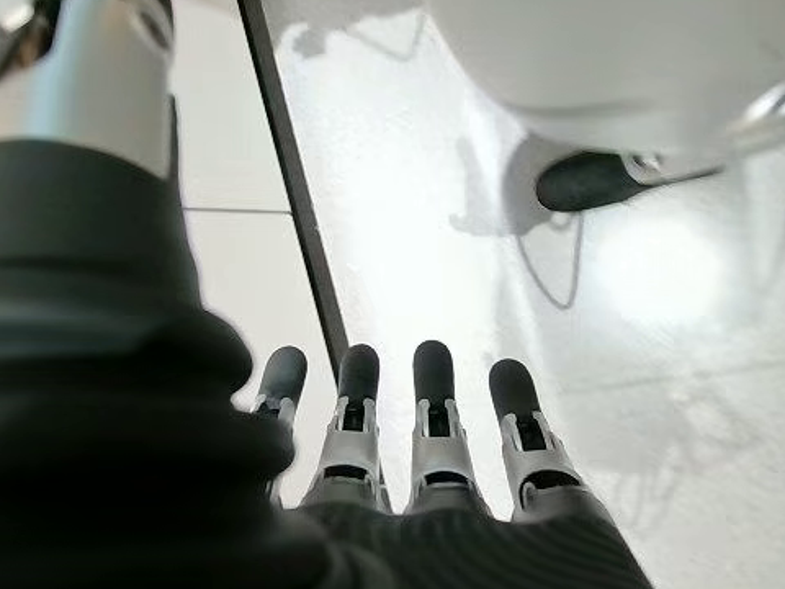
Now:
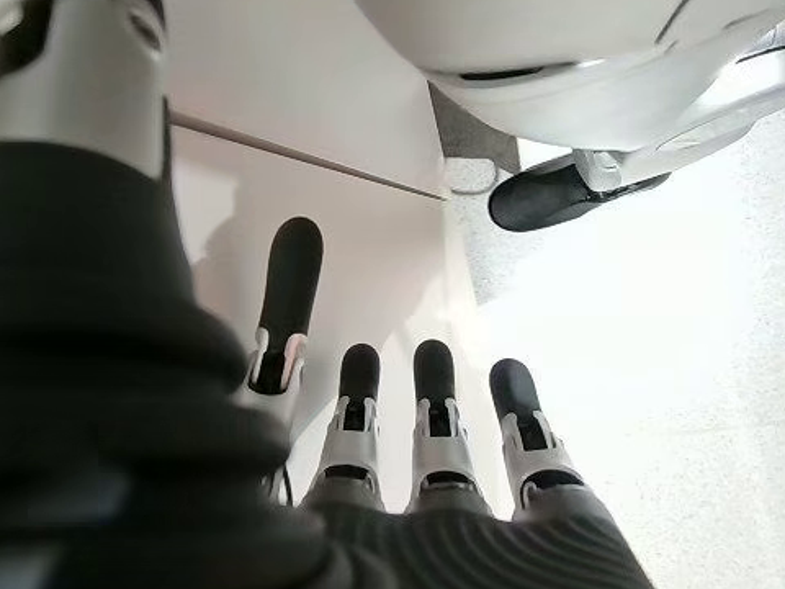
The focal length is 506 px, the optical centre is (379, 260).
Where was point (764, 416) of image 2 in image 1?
[583, 392]
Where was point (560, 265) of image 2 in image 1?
[409, 265]
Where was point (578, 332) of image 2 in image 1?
[428, 322]
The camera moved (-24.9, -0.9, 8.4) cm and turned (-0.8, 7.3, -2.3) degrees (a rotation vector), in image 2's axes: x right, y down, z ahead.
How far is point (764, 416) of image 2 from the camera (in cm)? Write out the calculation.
Same point in image 1: (583, 392)
Lens distortion: too large to triangulate
Estimated depth ≈ 55.1 cm
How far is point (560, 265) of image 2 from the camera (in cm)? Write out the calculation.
Same point in image 1: (409, 265)
Lens distortion: small
Without the rotation = (409, 265) rotated by (0.8, -7.3, 2.3) degrees = (344, 258)
Disparity in x = 344 - 560 = -216 px
Pixels from centre = 344 - 379 = -35 px
Depth = (focal length * move right - pixels from centre * move ahead) / disparity = (506 * (-24.9) - (-35) * 8.4) / (-216) = (-12599.4 - (-294)) / (-216) = -12305.4 / (-216) = 57.0 cm
